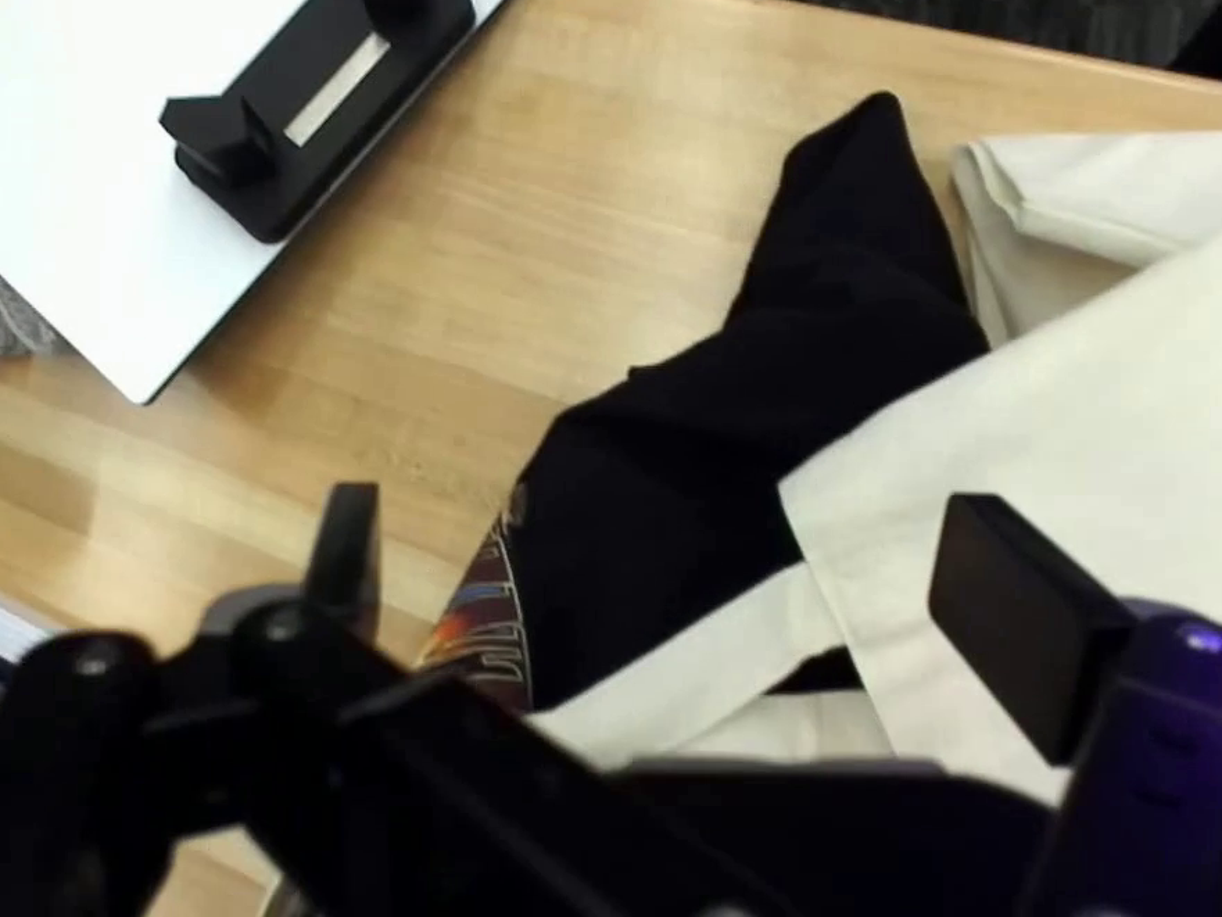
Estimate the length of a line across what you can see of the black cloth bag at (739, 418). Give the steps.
Actual size ≈ 21.5 cm
Opposite edges: (530, 656), (933, 198)
Apparent size = √((933 − 530)² + (656 − 198)²) = 610 px
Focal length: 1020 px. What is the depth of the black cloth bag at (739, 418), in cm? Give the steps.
Distance from the camera = focal length × actual size ÷ apparent size = 1020 × 21.5 ÷ 610 = 36.0 cm
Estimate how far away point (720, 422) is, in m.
0.325
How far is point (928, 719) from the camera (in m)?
0.250
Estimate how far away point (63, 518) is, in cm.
49.2
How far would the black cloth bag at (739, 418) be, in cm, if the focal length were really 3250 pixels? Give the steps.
Distance from the camera = focal length × actual size ÷ apparent size = 3250 × 21.5 ÷ 610 = 114.5 cm
